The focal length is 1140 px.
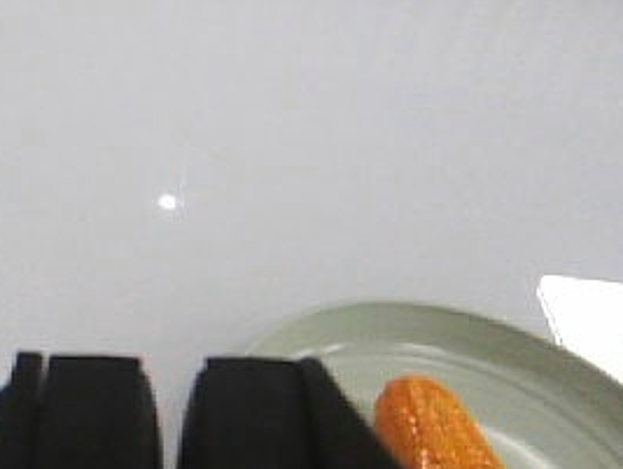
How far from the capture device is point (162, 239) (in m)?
0.54

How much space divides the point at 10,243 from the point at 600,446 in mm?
263

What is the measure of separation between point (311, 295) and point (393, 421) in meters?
0.11

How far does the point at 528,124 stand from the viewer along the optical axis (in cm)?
70.9

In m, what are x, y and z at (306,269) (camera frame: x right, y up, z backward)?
(-0.002, -0.016, -0.545)

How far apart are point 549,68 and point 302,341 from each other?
15.03 inches

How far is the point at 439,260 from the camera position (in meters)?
0.58

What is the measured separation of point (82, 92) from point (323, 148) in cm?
13.7

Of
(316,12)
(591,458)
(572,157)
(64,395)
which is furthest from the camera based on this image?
(316,12)

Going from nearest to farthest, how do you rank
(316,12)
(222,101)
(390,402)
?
(390,402)
(222,101)
(316,12)

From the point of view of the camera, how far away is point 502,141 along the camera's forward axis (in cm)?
68.6

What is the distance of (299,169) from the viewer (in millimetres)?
613

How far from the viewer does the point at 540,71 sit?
2.539 feet

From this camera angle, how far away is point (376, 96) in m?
0.69

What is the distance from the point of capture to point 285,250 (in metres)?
0.55

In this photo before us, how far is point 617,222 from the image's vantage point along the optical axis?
0.65 m

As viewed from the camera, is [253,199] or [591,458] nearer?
[591,458]

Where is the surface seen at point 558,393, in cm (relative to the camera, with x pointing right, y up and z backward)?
(10.1, -6.5, -49.6)

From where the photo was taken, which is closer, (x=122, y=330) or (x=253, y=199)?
(x=122, y=330)

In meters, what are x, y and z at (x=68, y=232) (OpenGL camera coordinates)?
(-0.112, 0.001, -0.523)

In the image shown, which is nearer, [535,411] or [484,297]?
[535,411]

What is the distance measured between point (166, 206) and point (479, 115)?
0.23 meters

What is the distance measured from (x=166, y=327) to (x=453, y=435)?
13.4cm
